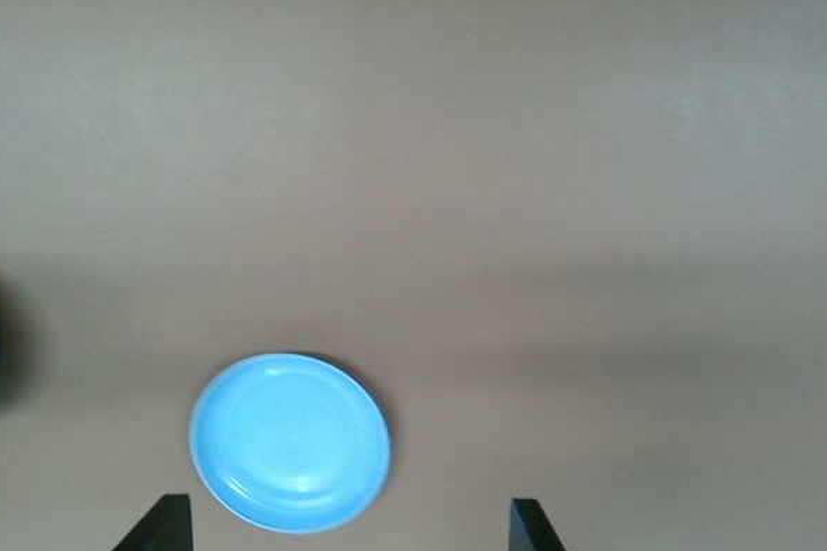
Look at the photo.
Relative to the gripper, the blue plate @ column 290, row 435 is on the left.
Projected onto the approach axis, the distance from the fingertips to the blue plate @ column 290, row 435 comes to 380 mm.
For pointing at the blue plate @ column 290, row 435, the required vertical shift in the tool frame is down.
